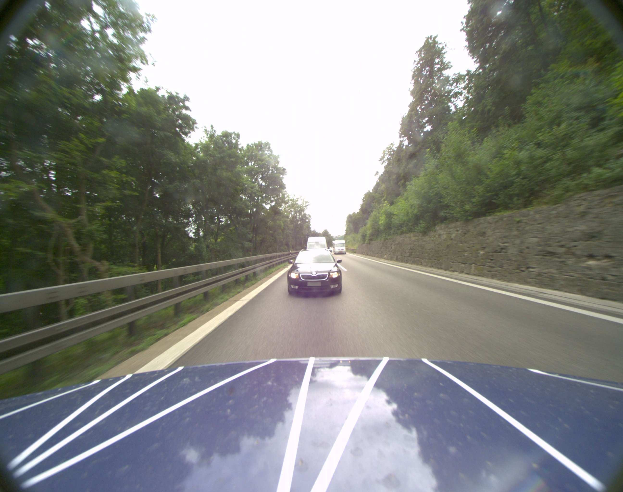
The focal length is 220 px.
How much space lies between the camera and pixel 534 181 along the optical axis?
794 centimetres

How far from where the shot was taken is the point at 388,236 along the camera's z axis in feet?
74.0

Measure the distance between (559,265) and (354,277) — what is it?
7082 millimetres

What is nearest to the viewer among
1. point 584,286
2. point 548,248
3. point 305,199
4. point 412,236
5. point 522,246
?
point 584,286

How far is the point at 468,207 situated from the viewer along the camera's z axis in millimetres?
10150

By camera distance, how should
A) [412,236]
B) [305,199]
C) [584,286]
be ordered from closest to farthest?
1. [584,286]
2. [412,236]
3. [305,199]

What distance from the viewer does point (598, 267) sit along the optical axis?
5376 millimetres

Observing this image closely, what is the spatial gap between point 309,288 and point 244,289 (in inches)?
155

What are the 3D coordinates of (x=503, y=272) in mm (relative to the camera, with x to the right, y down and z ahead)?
(6958, 858, 7973)

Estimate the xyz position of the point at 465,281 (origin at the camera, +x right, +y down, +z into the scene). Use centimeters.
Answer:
(648, 138, 925)

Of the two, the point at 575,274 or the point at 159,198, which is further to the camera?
the point at 159,198

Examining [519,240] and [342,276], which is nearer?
[519,240]

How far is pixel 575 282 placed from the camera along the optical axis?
5.76 m

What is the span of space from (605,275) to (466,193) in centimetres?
646

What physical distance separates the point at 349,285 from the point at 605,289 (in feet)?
21.9

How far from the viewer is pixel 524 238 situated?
7478 millimetres

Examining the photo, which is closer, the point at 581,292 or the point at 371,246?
the point at 581,292

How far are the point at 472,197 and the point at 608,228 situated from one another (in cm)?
540

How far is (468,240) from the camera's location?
10.2 m

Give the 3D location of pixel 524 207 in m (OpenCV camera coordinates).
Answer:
(7.74, -1.49, 8.00)

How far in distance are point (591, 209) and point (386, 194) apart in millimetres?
45803

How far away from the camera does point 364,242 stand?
34676 mm

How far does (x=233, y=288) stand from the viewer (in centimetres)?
882
